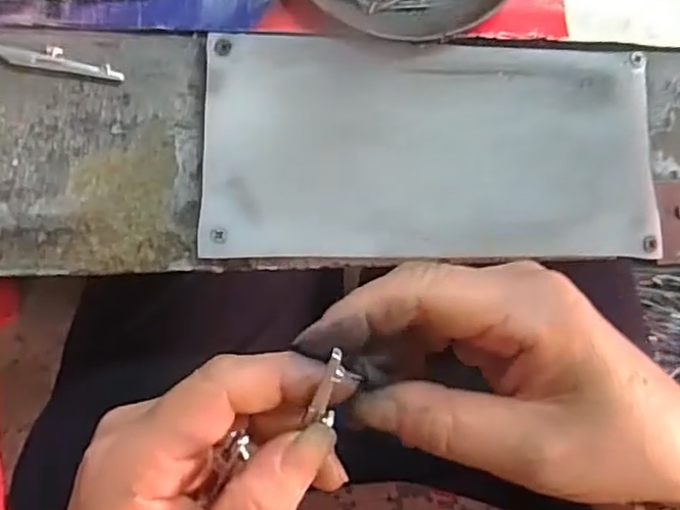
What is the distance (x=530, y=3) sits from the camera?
29.3cm

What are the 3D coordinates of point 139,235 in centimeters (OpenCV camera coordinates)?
(-8.4, -0.9, 27.3)

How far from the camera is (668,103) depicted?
0.31 m

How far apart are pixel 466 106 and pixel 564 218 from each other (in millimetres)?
66

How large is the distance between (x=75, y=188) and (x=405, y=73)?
0.15m

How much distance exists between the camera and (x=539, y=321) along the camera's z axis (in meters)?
0.20

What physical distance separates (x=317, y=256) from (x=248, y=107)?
0.07 m

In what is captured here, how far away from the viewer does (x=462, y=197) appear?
11.23 inches

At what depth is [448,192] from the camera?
28.4cm

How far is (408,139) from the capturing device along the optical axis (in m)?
0.28

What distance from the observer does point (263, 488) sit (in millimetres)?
201

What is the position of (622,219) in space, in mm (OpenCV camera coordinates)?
(125, -17, 294)

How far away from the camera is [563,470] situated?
0.20 m

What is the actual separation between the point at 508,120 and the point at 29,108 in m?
0.20

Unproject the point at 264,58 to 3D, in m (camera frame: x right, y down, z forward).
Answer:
(-0.032, -0.083, 0.270)

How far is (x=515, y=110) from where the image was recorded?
0.29 metres
